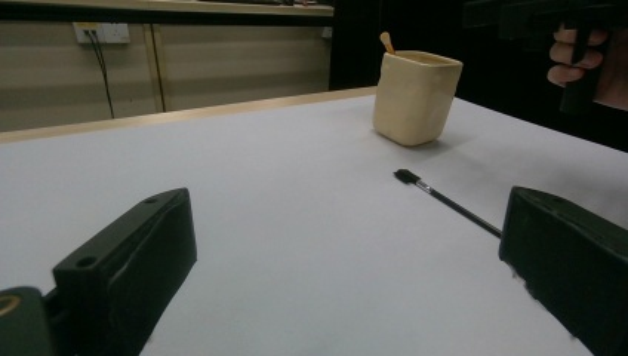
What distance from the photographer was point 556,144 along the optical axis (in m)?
0.499

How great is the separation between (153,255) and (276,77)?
179.0 cm

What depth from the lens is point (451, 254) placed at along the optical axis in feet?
0.863

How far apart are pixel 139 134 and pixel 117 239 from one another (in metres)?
0.386

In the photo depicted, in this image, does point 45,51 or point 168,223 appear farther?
point 45,51

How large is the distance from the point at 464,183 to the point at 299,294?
24.7cm

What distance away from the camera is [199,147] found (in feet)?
1.260

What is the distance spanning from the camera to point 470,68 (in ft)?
3.321

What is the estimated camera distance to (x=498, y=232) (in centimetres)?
29.2

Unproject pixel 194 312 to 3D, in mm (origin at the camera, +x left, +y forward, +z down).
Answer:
(73, 197, 82)

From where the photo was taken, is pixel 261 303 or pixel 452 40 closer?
pixel 261 303

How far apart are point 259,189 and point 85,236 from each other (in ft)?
0.482

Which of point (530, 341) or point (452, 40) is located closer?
point (530, 341)

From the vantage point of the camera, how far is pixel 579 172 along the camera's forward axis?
42.0 centimetres

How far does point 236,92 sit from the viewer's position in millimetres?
1666

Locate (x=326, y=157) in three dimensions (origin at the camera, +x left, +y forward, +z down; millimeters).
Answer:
(-15, 392, -25)

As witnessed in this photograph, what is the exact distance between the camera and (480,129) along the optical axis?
1.727ft

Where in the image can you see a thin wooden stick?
(387, 42)
